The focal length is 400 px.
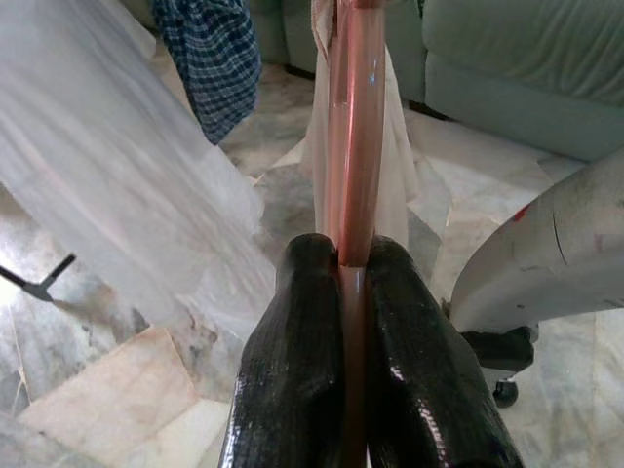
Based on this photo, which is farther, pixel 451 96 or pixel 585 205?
pixel 451 96

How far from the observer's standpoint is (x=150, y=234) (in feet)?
1.49

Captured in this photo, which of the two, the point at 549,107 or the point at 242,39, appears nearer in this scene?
the point at 242,39

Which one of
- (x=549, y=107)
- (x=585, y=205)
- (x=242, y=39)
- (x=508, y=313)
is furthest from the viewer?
(x=549, y=107)

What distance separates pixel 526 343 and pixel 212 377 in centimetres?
62.0

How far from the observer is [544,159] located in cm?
96.8

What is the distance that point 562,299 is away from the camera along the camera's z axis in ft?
0.99

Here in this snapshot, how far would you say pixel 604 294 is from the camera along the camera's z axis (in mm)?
273

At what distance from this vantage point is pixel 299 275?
0.07 metres

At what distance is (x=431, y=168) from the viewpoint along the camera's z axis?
3.295 ft

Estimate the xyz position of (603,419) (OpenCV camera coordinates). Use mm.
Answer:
(496, 320, 681)

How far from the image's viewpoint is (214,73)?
53.0 centimetres

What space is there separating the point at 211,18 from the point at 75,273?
770 mm

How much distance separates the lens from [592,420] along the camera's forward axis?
682 millimetres

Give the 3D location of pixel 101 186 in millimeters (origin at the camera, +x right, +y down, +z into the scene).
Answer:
(-215, -48, 400)

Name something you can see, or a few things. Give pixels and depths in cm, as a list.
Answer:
- rod [355, 147]: 7.6 cm

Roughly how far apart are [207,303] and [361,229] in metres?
0.53

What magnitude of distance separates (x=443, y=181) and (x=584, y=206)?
752 mm
